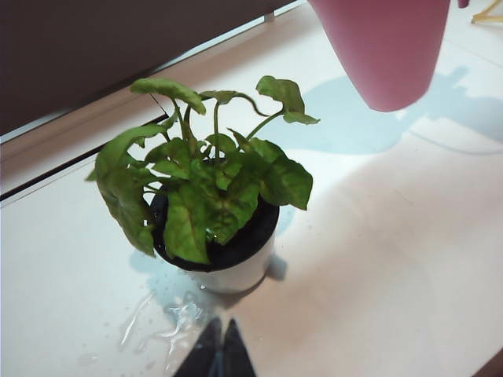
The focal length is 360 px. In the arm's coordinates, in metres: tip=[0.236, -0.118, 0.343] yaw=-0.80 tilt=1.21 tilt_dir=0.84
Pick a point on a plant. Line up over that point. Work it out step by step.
Plant: pixel (213, 189)
Spot straight below the gripper: below the picture
Gap right in the picture ≈ -0.045 m
Gap up in the picture ≈ 0.144 m
Picture right, in the arm's axes = (cos(yaw), sin(yaw)) = (cos(-0.80), sin(-0.80)) = (0.697, -0.717)
Picture up, in the arm's axes = (-sin(yaw), cos(yaw)) = (0.717, 0.697)
Move = gap right × picture right + gap up × picture up = -0.045 × (0.697, -0.717) + 0.144 × (0.717, 0.697) = (0.072, 0.133) m
Target = tip + move = (0.236, -0.118) + (0.072, 0.133) = (0.308, 0.015) m
Length of the move = √(0.072² + 0.133²) = 0.151 m
Lined up before the move (within 0.02 m)? 0.151 ≥ 0.02, so no
